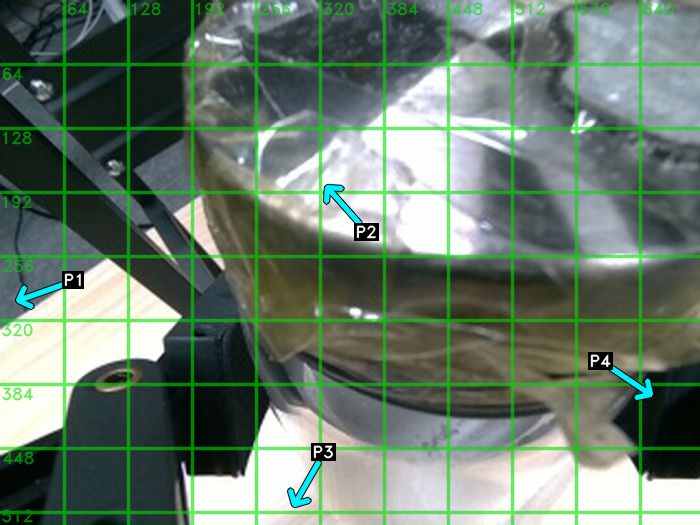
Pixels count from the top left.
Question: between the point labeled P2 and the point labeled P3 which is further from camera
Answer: The point labeled P3

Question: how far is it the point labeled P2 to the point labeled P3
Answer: 0.354 m

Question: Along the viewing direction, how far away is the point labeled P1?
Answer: 1.148 m

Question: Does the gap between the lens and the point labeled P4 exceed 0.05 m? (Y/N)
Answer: Y

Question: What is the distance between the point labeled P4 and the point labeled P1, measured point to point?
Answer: 1.349 m

